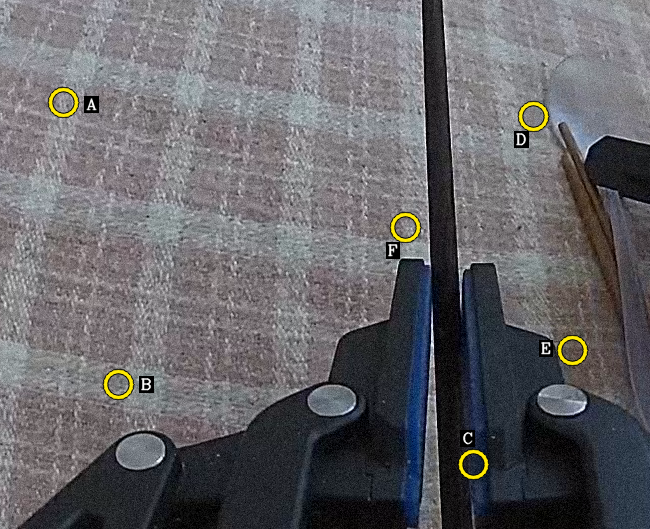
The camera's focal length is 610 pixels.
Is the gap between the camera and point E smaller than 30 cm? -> Yep
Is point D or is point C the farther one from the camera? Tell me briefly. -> Point D.
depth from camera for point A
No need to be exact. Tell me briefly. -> 18 cm.
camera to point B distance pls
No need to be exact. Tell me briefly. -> I'd say 15 cm.
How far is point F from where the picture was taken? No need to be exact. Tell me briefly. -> I'd estimate 19 cm.
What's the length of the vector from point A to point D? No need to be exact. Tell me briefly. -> Around 17 cm, point to point.
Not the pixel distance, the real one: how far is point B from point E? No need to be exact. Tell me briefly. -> roughly 14 cm
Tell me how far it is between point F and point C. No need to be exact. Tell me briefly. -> They're about 12 cm apart.
